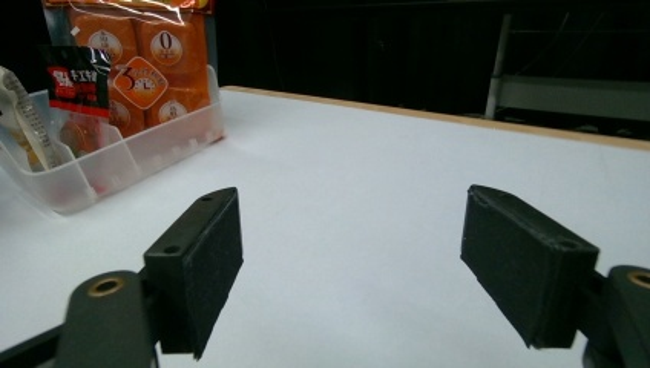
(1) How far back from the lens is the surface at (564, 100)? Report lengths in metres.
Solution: 1.454
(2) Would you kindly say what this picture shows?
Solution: It shows an open black gripper over a white table, with a clear plastic bin of packaged items at the upper left.
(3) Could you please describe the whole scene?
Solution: Two black gripper fingers reach in from either side over a white tabletop. At the upper left, a translucent plastic bin holds orange packaging, a small black and red packet and other items. The background behind the table is mostly dark.
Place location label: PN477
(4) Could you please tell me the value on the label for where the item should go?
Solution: The place location label is PN477.
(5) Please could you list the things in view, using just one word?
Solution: Gripper, table, bin, packets
